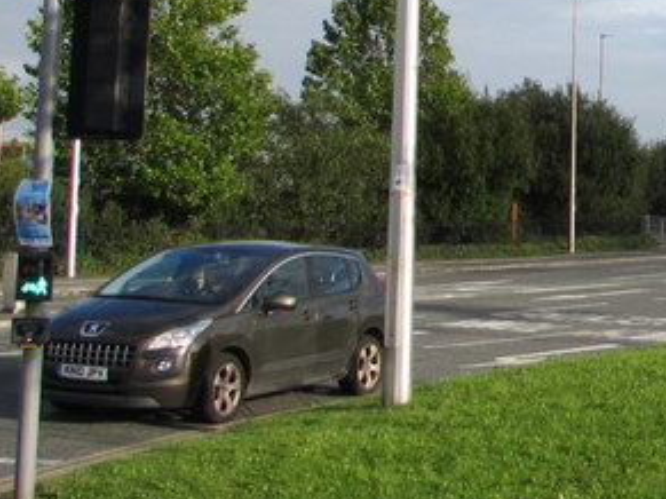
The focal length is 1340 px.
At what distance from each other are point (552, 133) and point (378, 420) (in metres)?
51.3

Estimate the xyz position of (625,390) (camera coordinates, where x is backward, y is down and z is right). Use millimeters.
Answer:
(-10706, 1137, 2371)

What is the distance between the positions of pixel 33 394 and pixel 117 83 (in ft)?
5.92

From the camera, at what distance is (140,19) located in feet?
25.1

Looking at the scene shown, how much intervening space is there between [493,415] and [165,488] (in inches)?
112

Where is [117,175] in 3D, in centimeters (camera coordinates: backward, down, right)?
(-3703, -202, -587)

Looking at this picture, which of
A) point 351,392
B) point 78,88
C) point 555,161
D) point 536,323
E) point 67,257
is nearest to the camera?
point 78,88

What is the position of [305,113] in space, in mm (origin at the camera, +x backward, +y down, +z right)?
(-42277, -4244, -848)

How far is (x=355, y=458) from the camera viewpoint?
8.38 meters

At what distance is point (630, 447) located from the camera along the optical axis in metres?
8.38

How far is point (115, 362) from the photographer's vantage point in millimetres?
10903

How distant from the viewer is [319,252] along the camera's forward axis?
1294 cm

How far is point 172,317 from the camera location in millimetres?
11176

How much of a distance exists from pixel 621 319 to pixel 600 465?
1520 cm

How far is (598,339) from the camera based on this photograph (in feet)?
61.7

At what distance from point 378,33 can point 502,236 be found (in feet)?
30.9

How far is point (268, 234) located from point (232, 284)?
28884 mm

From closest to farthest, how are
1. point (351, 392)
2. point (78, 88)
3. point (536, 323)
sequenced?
point (78, 88) < point (351, 392) < point (536, 323)

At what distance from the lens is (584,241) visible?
56555 mm

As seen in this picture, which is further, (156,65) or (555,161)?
(555,161)

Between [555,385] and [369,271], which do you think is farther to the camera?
[369,271]

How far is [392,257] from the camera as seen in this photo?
1059 centimetres
